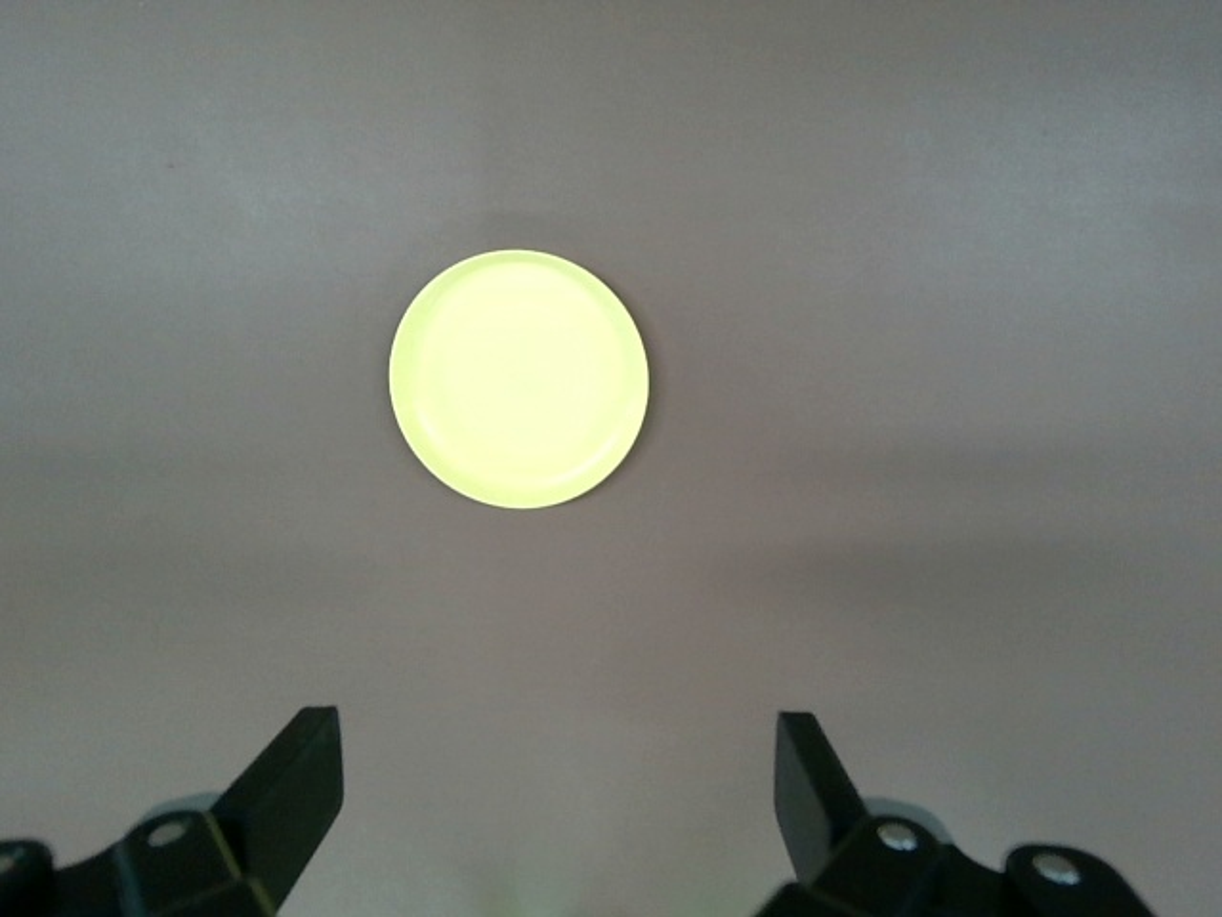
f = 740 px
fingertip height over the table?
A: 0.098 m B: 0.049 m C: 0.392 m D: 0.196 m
C
